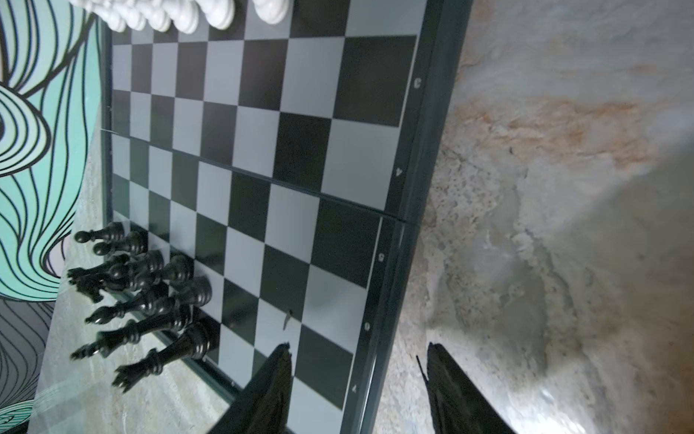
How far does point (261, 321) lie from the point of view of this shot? 5 inches
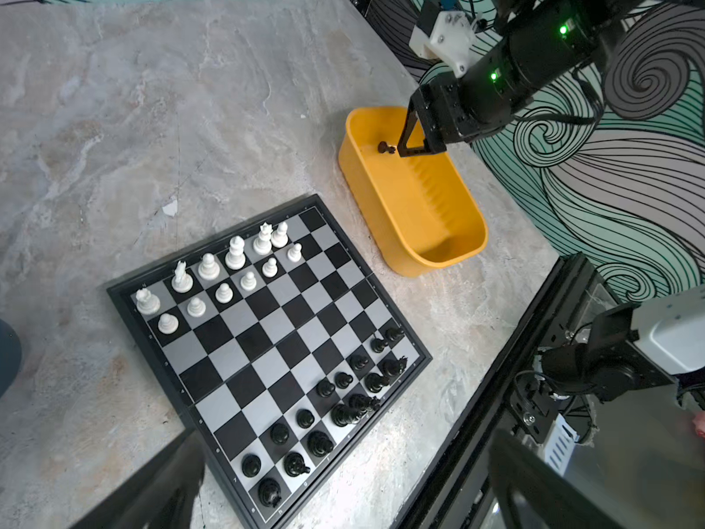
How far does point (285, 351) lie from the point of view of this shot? 12 inches
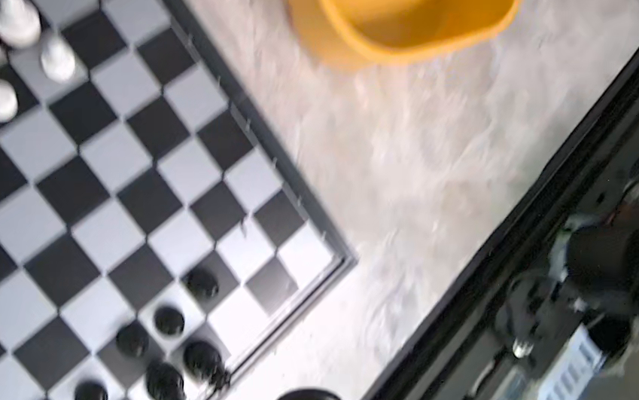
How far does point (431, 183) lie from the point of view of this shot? 15 inches
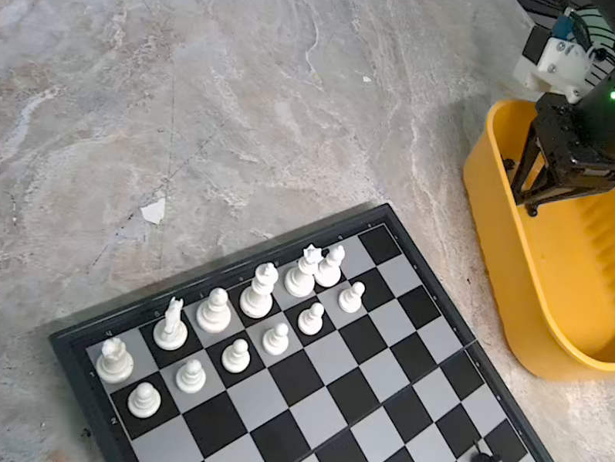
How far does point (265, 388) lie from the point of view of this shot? 13 inches
